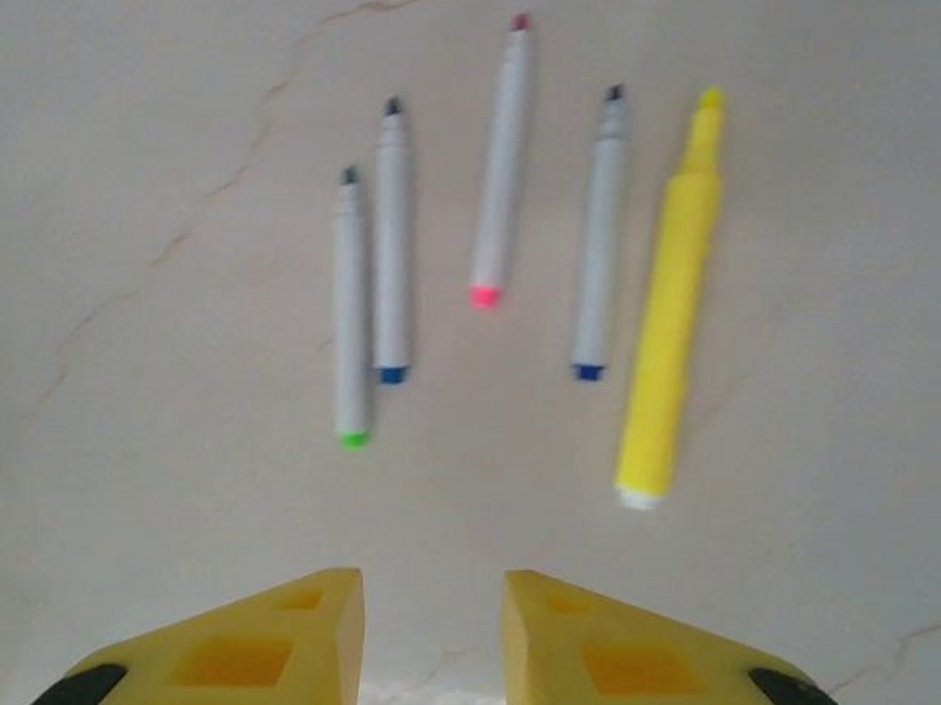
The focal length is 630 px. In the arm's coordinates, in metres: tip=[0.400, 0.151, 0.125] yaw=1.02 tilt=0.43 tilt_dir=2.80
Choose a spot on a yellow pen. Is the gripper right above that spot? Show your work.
Yellow pen: at (672, 302)
Where the gripper would land: (463, 463)
Gap right in the image ≈ 0.061 m
Gap up in the image ≈ 0.050 m
Image right, in the arm's axes = (cos(yaw), sin(yaw)) = (cos(1.02), sin(1.02)) = (0.523, 0.852)
Image up, in the arm's axes = (-sin(yaw), cos(yaw)) = (-0.852, 0.523)
Move = gap right × image right + gap up × image up = 0.061 × (0.523, 0.852) + 0.050 × (-0.852, 0.523) = (-0.011, 0.078) m
Target = tip + move = (0.400, 0.151) + (-0.011, 0.078) = (0.389, 0.229) m
Distance to move = √((-0.011)² + 0.078²) = 0.079 m
Lined up (within 0.02 m)? 0.079 ≥ 0.02, so no
